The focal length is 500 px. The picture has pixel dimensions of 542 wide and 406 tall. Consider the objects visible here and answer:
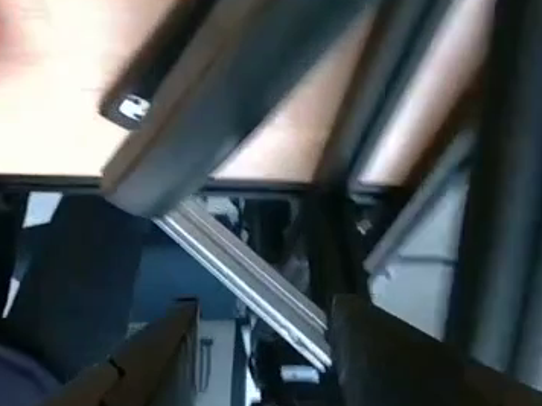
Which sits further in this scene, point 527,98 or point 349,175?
point 349,175

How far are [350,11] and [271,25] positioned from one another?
0.87 inches

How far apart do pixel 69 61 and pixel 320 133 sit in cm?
12.8

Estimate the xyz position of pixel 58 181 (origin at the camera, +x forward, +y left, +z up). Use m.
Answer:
(0.284, 0.128, 0.013)

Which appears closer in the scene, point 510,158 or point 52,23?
point 510,158

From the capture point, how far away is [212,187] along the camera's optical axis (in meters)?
0.296

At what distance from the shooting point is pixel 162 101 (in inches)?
6.55

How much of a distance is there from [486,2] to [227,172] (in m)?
0.148

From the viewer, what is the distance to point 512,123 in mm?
128

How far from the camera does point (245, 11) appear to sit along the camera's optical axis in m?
0.143

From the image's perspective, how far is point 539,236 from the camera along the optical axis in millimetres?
133

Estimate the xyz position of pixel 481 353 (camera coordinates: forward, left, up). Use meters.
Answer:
(0.138, -0.057, -0.041)

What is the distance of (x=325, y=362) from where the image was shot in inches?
9.88

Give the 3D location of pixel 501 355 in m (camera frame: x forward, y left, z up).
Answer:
(0.138, -0.062, -0.041)

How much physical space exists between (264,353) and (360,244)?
245 mm

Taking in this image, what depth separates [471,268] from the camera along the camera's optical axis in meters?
0.139

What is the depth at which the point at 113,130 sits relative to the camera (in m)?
0.250

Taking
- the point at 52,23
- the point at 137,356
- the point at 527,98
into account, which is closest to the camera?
the point at 137,356

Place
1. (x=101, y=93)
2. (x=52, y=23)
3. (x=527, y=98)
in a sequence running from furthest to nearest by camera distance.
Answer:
1. (x=101, y=93)
2. (x=52, y=23)
3. (x=527, y=98)

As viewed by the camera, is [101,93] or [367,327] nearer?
[367,327]

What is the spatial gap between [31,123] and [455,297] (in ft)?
0.690

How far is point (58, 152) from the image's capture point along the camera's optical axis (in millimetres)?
262

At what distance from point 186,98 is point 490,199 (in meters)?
0.092
